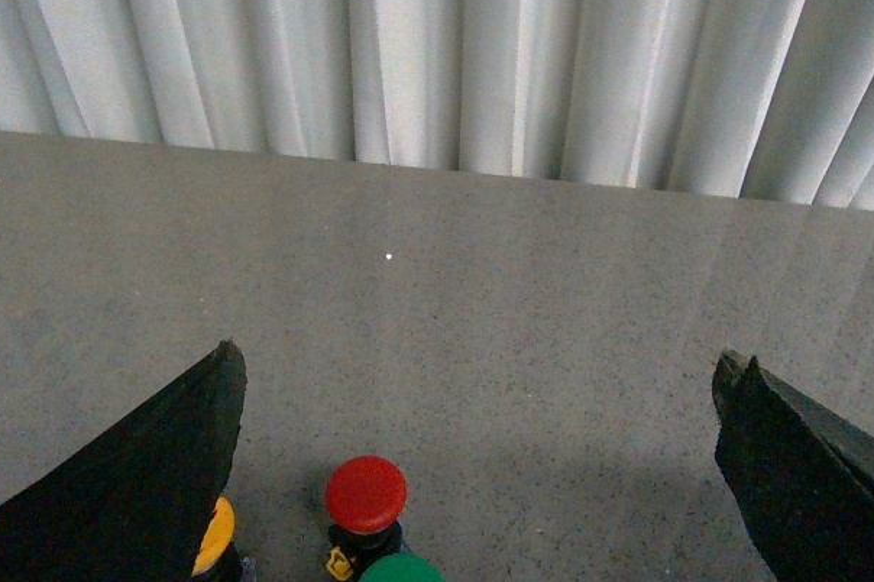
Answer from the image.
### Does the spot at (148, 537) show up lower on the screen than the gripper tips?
Yes.

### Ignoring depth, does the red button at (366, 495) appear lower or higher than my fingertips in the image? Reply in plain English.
In the image, the red button at (366, 495) appears lower than the fingertips.

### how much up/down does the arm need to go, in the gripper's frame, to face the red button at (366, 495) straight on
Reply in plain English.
Looking through the wrist camera, the vertical separation between the gripper's forward line and the red button at (366, 495) is 16.5 centimeters down.

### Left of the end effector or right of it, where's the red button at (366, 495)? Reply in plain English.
Aligning the TCP with the red button at (366, 495) requires a shift to the left.

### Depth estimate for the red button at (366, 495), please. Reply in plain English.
The estimated depth of the red button at (366, 495) from the camera is 26.6 centimeters.

